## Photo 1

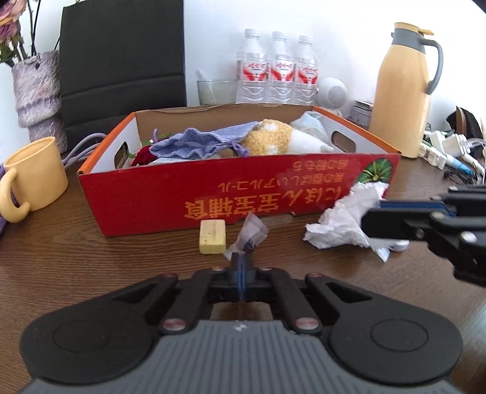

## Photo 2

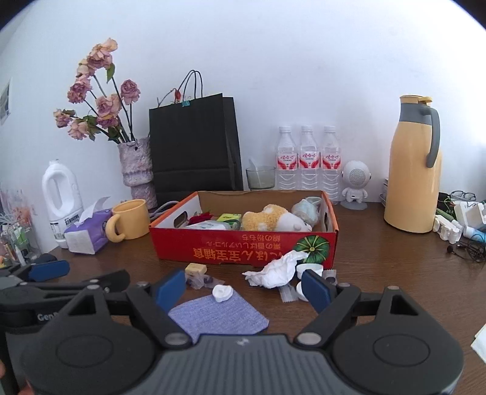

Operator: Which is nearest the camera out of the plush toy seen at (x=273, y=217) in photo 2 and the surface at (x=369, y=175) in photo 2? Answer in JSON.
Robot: {"value": "plush toy seen at (x=273, y=217) in photo 2"}
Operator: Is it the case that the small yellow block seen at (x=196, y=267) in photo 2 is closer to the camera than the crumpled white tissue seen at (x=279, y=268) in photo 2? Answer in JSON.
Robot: {"value": false}
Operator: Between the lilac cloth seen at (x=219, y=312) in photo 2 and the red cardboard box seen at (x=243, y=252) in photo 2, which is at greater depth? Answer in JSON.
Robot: {"value": "red cardboard box"}
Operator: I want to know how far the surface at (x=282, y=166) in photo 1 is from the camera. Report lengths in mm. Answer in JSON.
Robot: {"value_mm": 186}
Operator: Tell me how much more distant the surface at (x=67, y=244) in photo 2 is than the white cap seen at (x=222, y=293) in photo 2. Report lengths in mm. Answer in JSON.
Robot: {"value_mm": 139}
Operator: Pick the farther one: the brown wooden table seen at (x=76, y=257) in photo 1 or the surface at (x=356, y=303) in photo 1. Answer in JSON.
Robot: {"value": "brown wooden table seen at (x=76, y=257) in photo 1"}
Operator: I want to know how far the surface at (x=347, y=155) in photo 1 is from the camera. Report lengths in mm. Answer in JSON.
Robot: {"value_mm": 193}
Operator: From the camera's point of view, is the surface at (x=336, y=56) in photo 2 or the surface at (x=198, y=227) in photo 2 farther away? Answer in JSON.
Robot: {"value": "surface at (x=336, y=56) in photo 2"}
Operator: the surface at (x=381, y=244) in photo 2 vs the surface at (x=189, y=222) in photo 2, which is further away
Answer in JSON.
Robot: {"value": "surface at (x=189, y=222) in photo 2"}
